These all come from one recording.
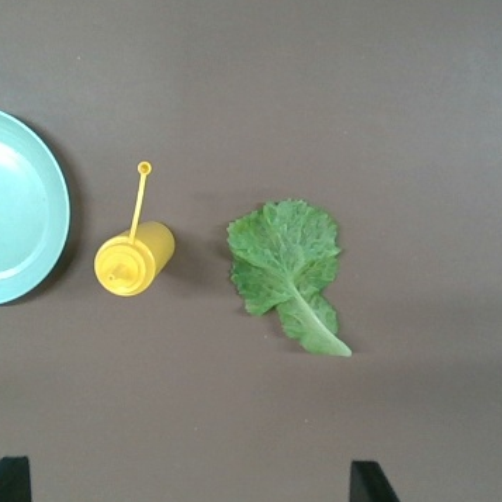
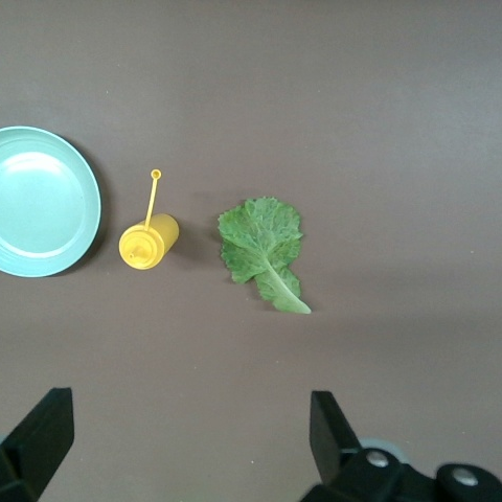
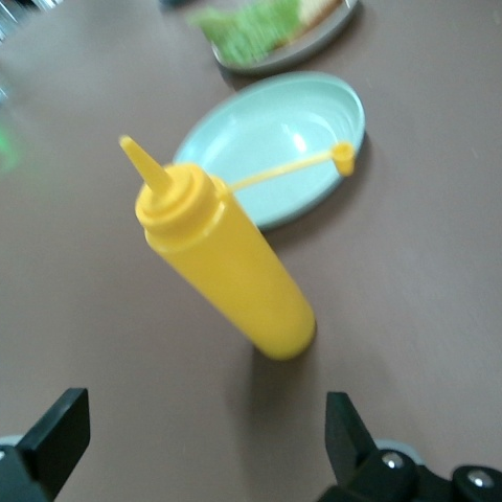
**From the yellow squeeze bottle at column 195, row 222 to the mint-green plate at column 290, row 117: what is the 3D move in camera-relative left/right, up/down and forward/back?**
right: 73 millimetres / up: 127 millimetres / forward: 244 millimetres

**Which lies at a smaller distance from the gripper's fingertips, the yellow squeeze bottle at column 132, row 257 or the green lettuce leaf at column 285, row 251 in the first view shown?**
the yellow squeeze bottle

